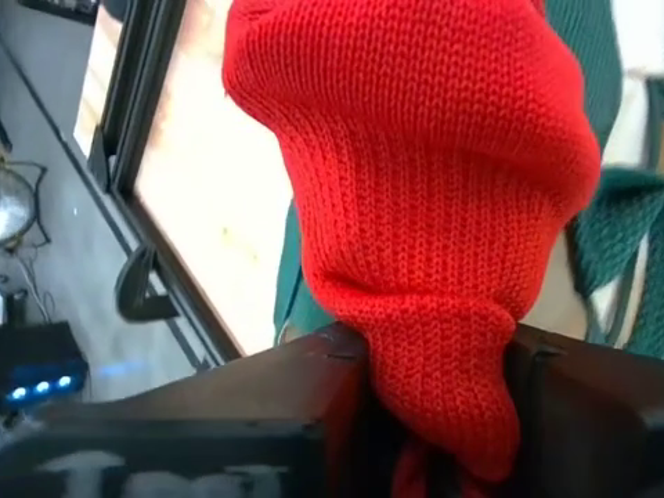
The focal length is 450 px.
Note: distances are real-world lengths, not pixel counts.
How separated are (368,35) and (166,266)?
45.8 cm

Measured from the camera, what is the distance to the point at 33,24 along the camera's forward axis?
10.196 feet

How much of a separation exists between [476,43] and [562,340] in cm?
5.1

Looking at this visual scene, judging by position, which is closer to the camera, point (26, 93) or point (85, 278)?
point (85, 278)

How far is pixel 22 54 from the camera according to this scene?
3.290m

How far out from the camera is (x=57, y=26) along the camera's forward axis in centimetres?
288.0

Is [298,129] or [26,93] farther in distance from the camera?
[26,93]

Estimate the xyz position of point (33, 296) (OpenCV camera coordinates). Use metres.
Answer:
(-2.278, 0.368, 3.617)

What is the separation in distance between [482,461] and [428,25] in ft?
0.226

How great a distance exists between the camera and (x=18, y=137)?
11.552 feet

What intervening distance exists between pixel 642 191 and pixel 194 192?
422 millimetres

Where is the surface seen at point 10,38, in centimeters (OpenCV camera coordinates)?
(-230.6, -152.0, 342.9)

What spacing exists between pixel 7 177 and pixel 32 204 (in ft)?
0.711

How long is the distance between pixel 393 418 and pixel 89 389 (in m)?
3.508

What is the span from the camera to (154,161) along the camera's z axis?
1.683 ft

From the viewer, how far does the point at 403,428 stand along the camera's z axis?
7.7 cm

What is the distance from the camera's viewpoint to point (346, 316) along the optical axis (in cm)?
7.9

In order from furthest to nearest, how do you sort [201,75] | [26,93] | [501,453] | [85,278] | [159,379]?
1. [26,93]
2. [85,278]
3. [159,379]
4. [201,75]
5. [501,453]

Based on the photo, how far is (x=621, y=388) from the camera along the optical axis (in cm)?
4.9

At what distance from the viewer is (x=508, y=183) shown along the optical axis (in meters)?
0.072

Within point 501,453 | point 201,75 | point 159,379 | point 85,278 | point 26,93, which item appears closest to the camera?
point 501,453

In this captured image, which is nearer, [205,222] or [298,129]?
[298,129]

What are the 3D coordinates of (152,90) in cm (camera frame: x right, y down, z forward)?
(-18.7, -16.7, 48.9)
